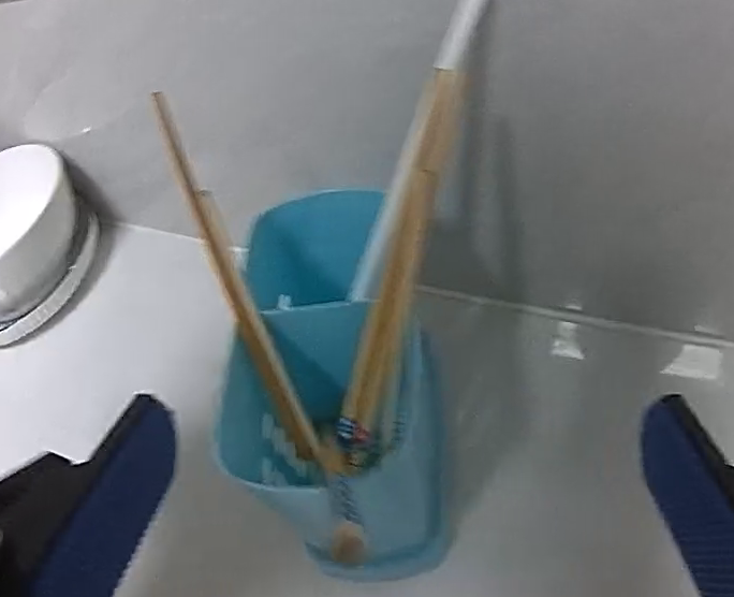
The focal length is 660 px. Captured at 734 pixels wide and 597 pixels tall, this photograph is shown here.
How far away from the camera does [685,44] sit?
0.237 metres

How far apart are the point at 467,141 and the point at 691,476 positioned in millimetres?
262

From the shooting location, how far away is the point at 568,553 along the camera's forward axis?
0.318 metres

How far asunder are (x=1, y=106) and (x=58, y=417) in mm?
285

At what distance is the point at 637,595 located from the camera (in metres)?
0.293

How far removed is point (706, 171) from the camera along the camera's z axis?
280 millimetres

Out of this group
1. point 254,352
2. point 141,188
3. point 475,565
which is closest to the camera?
point 254,352

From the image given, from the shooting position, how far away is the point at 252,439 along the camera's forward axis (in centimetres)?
28.0

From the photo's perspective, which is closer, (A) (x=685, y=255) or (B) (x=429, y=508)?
(B) (x=429, y=508)

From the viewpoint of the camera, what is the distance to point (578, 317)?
0.404m

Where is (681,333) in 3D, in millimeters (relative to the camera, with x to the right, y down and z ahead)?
(193, 25, 375)

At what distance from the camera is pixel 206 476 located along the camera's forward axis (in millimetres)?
395

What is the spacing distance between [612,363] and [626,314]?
0.032 m

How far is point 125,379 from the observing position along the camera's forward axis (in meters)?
0.459

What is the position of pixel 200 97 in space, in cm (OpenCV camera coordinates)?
(-10.7, -12.5, 39.5)

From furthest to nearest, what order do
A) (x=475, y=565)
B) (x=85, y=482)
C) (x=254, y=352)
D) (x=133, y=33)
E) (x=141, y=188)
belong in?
(x=141, y=188) → (x=133, y=33) → (x=475, y=565) → (x=254, y=352) → (x=85, y=482)

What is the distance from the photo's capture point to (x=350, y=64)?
0.325 meters

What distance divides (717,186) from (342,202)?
0.616 feet

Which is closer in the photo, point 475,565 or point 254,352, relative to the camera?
point 254,352

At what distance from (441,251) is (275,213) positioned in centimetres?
12.3

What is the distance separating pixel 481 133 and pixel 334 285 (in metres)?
0.115

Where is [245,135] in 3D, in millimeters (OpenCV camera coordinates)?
(-78, -101, 405)

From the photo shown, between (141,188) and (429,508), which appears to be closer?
(429,508)
